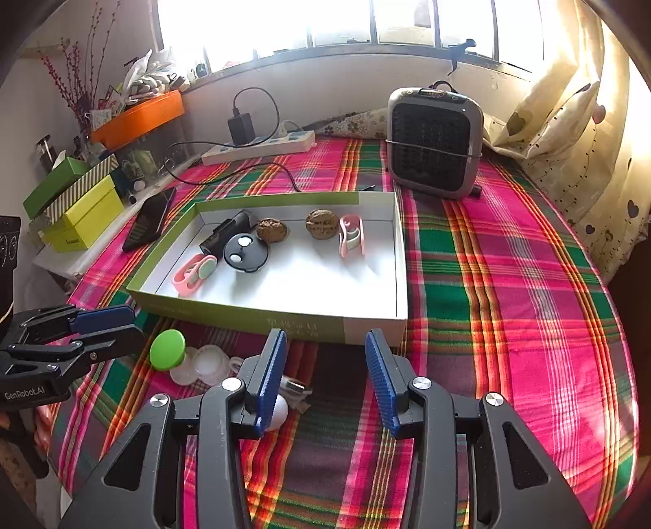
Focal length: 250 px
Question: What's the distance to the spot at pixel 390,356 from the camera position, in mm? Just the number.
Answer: 95

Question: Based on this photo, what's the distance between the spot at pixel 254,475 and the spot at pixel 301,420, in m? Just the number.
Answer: 0.049

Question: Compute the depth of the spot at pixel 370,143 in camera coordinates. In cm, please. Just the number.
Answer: 44.8

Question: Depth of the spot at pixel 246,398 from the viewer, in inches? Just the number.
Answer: 2.9

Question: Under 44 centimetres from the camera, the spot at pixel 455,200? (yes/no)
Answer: yes

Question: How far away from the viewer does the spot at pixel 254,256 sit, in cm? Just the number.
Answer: 22.2

